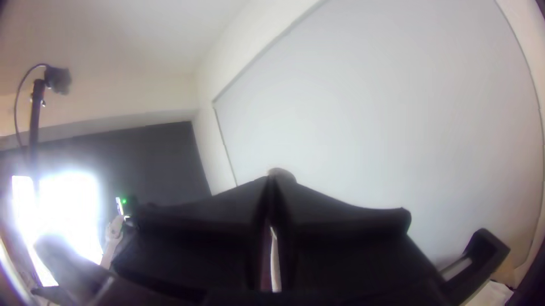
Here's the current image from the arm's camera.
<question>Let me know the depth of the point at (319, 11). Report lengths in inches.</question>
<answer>30.8 inches from the camera.</answer>
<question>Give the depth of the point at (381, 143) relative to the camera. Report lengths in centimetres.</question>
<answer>Close to 67.8 centimetres.</answer>
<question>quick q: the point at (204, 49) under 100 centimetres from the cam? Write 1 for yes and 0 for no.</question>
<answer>0</answer>
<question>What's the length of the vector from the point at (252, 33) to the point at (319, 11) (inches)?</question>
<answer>Estimated: 19.1 inches.</answer>
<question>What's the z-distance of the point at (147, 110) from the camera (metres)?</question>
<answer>The depth is 1.407 metres.</answer>
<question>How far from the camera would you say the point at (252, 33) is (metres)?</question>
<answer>Maybe 1.122 metres.</answer>
